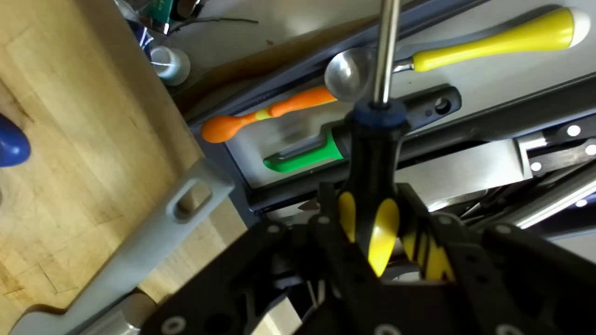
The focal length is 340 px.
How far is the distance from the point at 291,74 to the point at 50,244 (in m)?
0.206

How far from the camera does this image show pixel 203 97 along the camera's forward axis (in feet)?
1.119

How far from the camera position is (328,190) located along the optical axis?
155 mm

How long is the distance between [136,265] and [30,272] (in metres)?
0.091

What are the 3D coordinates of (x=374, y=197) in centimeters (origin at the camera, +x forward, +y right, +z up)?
(14.2, 3.1, -1.2)

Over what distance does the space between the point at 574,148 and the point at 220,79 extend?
0.996 ft

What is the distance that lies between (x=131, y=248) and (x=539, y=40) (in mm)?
293

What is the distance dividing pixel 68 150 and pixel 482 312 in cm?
18.5

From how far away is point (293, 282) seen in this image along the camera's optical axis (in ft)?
0.399

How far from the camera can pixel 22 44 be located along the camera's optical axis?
14.8cm

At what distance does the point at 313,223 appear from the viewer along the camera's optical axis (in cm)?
12.5

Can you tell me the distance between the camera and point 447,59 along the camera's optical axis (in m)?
0.257

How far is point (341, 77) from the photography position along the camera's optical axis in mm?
274

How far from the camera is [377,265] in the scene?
15.4 cm

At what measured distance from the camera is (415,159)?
1.004 feet

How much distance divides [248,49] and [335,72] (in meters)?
0.097

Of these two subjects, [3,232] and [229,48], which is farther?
[229,48]

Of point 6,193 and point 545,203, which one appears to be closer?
point 6,193

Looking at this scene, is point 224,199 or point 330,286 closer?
point 330,286

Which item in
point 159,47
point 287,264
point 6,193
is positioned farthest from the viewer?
point 159,47

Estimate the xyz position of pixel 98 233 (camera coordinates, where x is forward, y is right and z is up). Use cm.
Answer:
(19.1, -11.2, -3.6)

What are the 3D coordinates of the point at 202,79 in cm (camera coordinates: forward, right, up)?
(33.0, -9.5, 8.6)

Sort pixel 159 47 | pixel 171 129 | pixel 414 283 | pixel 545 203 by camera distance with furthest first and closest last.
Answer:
pixel 159 47 → pixel 545 203 → pixel 171 129 → pixel 414 283
